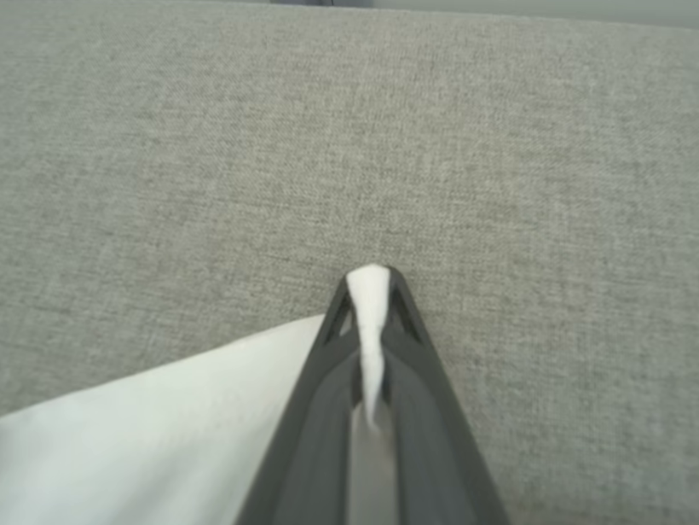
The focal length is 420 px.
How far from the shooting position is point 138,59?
0.143 metres

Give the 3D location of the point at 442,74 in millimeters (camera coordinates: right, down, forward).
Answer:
(30, -59, 130)

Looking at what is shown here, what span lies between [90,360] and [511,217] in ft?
0.367

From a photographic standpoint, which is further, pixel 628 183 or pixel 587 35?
pixel 587 35

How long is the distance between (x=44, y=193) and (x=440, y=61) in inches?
5.02

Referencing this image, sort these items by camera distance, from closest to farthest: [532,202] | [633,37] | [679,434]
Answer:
1. [679,434]
2. [532,202]
3. [633,37]

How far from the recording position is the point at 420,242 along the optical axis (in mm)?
108

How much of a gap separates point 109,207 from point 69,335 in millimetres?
36

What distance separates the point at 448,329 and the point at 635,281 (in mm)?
48

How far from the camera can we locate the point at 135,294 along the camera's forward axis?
0.355 ft

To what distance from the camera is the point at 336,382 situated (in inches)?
2.89

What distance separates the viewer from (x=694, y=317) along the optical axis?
9.7 centimetres

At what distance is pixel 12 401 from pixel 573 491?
0.132 m

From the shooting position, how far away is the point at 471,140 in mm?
119

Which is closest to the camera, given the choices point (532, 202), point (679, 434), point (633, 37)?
point (679, 434)

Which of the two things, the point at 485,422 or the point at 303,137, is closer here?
the point at 485,422

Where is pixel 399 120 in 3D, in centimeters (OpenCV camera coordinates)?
(1.5, -4.2, 12.3)

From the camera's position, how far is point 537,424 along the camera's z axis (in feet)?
0.303

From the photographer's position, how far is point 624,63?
0.424 feet

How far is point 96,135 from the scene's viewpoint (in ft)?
0.420

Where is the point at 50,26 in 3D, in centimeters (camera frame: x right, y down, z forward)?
(-11.6, -9.2, 15.7)

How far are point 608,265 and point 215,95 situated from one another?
0.123 metres

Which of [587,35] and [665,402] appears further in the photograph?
[587,35]
